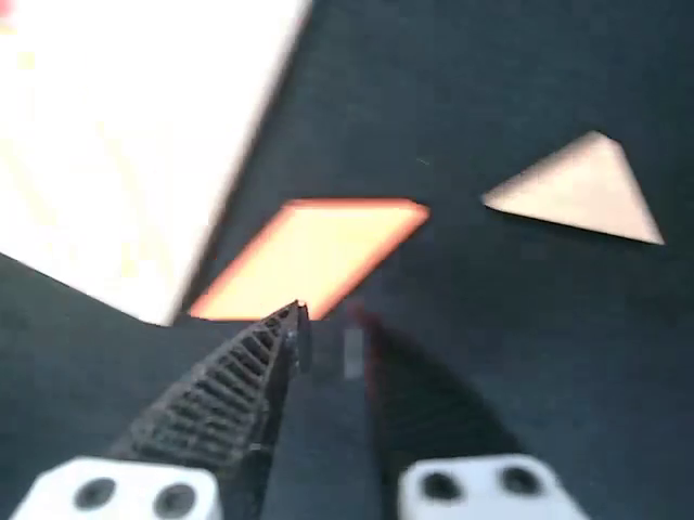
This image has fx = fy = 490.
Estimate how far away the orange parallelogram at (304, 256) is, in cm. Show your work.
Real span ≈ 3.4 cm
Endpoints: (270, 220), (343, 297)
Span in the image = √((343 - 270)² + (297 - 220)²) = 106 px
Distance = focal length · real span / span in the image = 490 · 3.4 / 106 = 15.7 cm
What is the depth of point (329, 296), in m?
0.16
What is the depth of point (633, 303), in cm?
16.1
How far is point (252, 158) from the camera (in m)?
0.14
